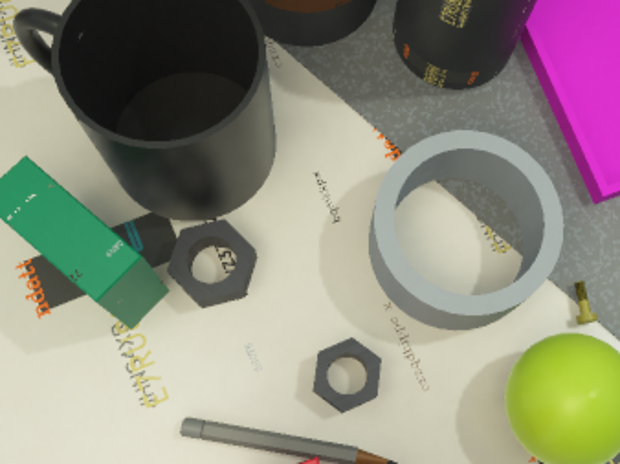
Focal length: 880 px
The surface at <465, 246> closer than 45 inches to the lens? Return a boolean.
True
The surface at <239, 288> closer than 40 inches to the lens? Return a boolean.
True
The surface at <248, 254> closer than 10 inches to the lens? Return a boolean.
False
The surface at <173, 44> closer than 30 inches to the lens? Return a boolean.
True
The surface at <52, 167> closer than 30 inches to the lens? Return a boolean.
True
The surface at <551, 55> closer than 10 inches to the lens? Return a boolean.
False
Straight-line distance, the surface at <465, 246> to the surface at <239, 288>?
Approx. 5 inches.
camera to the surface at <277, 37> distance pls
Approx. 20 inches.
